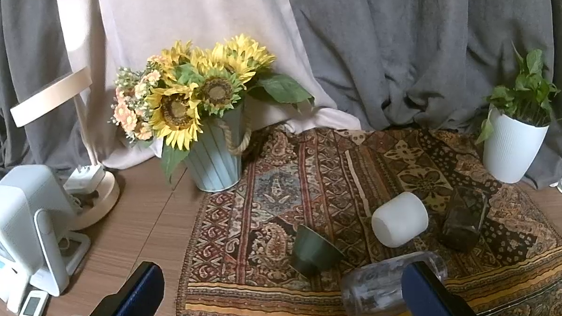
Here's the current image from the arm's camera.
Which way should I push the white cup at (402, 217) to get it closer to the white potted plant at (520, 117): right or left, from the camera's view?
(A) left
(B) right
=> B
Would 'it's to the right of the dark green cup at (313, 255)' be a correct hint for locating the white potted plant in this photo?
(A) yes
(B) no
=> A
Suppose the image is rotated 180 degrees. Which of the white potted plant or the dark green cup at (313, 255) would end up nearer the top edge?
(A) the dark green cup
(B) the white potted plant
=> A
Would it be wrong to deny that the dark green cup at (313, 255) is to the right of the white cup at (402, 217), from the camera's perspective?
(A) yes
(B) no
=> B
